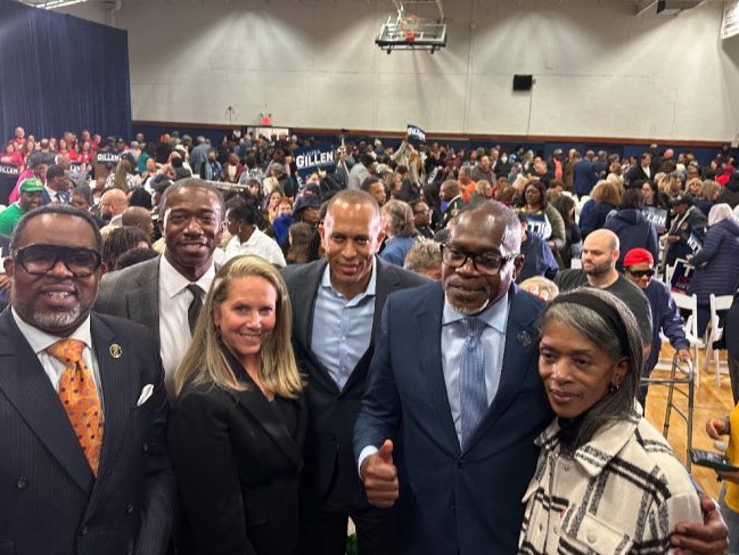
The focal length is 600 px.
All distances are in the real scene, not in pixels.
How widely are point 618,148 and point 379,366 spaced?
20.2 metres

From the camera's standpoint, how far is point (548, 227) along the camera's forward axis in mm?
6371

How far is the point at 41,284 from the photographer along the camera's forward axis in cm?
166

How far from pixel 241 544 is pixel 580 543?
1.07 m

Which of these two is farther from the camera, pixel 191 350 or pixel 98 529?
pixel 191 350

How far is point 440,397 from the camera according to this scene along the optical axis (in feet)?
6.14

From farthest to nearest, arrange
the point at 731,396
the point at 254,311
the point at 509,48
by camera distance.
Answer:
the point at 509,48 → the point at 731,396 → the point at 254,311

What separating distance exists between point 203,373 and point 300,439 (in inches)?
16.8

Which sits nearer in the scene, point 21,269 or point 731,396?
point 21,269

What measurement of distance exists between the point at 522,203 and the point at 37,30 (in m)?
15.5

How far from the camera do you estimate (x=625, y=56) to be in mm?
19260

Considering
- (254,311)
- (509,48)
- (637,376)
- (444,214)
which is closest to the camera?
(637,376)

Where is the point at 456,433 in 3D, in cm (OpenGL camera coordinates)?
(27, -48, -185)

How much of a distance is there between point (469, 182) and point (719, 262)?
12.5 ft

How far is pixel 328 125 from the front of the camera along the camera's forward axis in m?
20.9

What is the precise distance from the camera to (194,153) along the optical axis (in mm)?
14216

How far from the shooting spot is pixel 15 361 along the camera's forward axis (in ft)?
5.26

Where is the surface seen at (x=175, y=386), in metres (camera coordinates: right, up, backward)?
(-0.67, -0.38, -2.07)

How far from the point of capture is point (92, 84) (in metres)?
19.3

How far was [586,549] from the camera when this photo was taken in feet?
5.20

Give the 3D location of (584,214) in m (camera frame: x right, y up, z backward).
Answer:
(2.78, 0.81, -7.83)

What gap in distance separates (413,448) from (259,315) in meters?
0.69

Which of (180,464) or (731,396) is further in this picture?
(731,396)
